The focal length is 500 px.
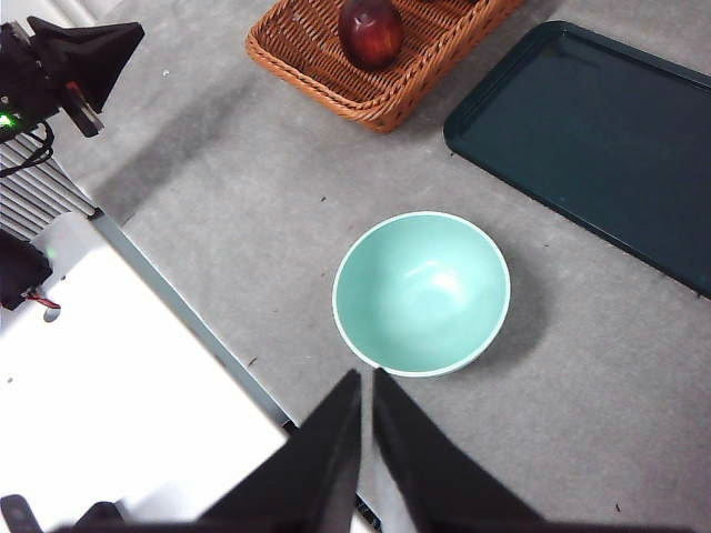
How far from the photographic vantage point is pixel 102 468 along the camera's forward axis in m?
0.406

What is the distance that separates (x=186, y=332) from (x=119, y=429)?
0.304ft

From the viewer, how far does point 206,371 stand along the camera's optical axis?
16.50 inches

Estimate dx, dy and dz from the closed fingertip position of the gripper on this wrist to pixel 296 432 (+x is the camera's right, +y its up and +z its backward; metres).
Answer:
(-0.013, -0.001, 0.033)

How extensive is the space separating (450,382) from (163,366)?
24.4 centimetres

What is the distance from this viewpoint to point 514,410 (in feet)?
1.121

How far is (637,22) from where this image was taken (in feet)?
1.469

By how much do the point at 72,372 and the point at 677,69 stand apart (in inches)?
22.90

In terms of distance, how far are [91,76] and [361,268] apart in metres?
0.265

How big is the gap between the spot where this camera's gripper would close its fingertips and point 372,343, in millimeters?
239

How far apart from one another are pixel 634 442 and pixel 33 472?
1.525 ft

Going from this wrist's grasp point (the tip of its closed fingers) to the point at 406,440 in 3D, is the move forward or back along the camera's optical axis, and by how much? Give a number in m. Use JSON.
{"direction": "back", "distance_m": 0.037}

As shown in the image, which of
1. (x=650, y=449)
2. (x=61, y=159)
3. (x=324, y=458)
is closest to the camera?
(x=324, y=458)

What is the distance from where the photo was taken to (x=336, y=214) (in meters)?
0.450

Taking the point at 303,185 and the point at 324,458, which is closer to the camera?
the point at 324,458

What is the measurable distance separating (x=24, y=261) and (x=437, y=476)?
21.12 inches

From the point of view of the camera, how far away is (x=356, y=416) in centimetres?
9.9

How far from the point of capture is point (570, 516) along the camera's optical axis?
1.006 feet

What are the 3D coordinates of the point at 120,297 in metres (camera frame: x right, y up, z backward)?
(-0.232, -0.030, -0.478)

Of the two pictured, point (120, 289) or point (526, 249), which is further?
point (120, 289)

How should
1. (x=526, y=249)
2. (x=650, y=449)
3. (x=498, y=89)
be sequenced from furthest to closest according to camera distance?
1. (x=498, y=89)
2. (x=526, y=249)
3. (x=650, y=449)

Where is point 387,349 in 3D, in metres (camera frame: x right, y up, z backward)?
(0.016, -0.061, -0.361)

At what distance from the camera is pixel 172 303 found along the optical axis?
18.19 inches

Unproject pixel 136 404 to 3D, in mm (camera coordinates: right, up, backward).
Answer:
(-191, -117, -422)

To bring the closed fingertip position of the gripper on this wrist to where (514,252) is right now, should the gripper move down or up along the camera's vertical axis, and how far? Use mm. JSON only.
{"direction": "up", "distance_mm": 39}

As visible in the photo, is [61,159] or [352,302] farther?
[61,159]

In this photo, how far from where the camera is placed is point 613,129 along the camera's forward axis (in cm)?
40.7
